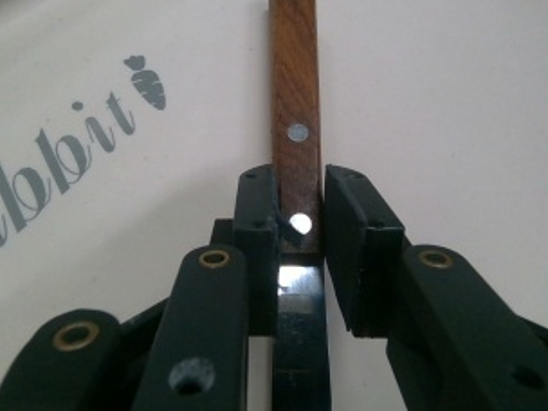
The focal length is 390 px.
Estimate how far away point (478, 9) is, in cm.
18.7
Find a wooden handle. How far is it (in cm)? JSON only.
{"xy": [294, 109], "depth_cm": 10.8}
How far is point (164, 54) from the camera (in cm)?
12.6
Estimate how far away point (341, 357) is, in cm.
10.5
